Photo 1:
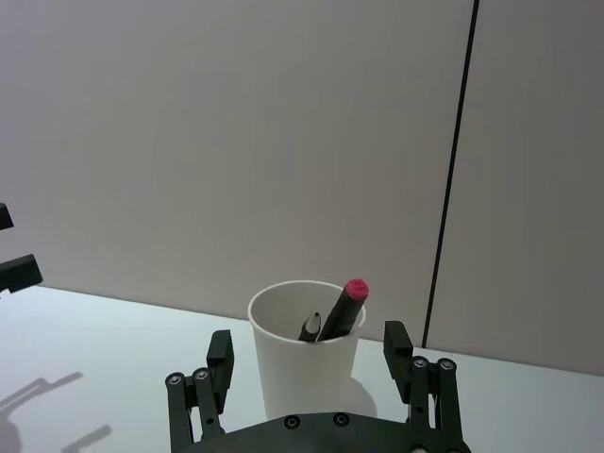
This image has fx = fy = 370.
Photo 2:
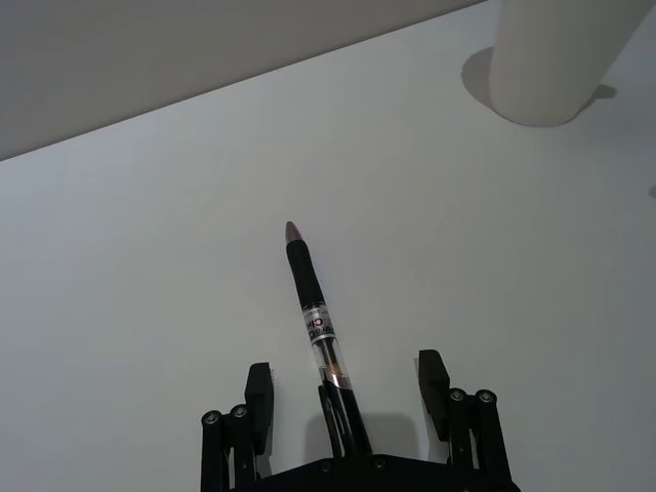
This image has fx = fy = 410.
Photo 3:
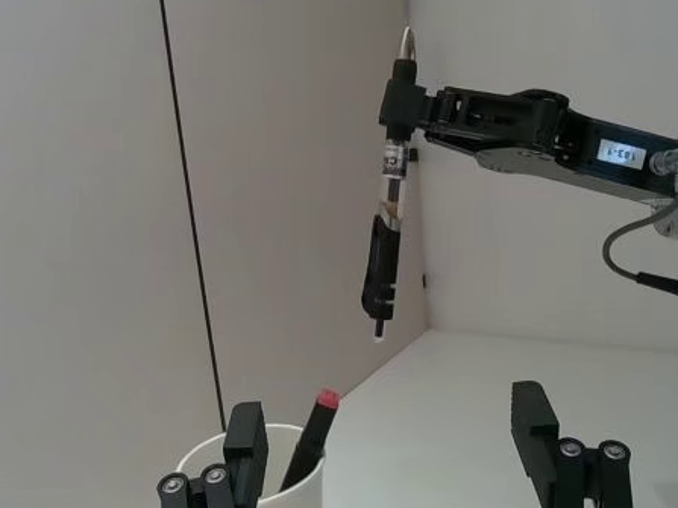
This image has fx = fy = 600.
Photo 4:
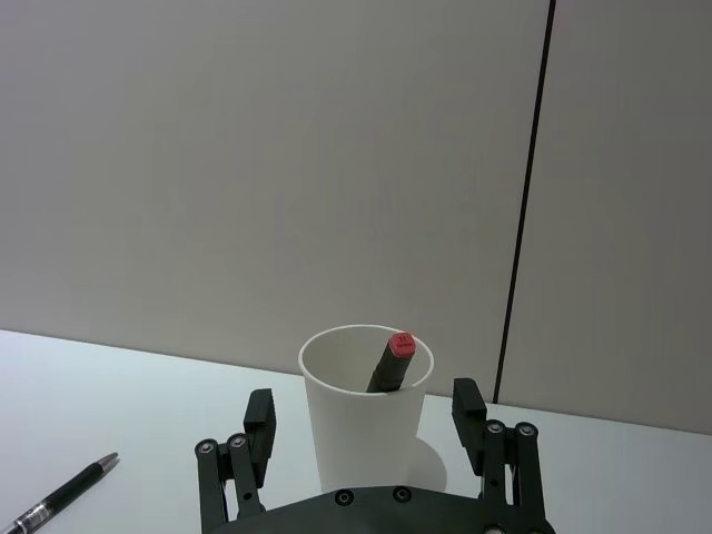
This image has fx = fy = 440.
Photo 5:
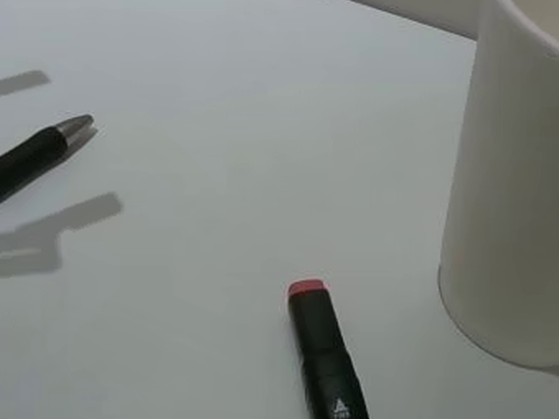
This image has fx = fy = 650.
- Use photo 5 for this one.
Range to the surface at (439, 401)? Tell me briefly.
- 20.1 cm from the camera.
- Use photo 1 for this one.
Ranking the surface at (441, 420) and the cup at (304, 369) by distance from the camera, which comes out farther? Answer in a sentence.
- It would be the cup at (304, 369).
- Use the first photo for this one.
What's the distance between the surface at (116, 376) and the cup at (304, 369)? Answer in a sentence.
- I get 23.3 cm.
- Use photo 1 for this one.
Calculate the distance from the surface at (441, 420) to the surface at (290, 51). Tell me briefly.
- Looks like 32.2 cm.
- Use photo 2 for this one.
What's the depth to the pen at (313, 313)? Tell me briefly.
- Close to 18.3 cm.
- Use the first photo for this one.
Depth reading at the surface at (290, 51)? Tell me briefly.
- Around 34.4 cm.
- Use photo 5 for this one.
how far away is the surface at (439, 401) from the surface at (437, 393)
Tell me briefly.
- ~0.3 cm
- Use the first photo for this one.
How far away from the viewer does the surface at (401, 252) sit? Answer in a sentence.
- It's 38.5 cm away.
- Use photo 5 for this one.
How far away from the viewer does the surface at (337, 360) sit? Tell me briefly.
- Depth: 19.2 cm.
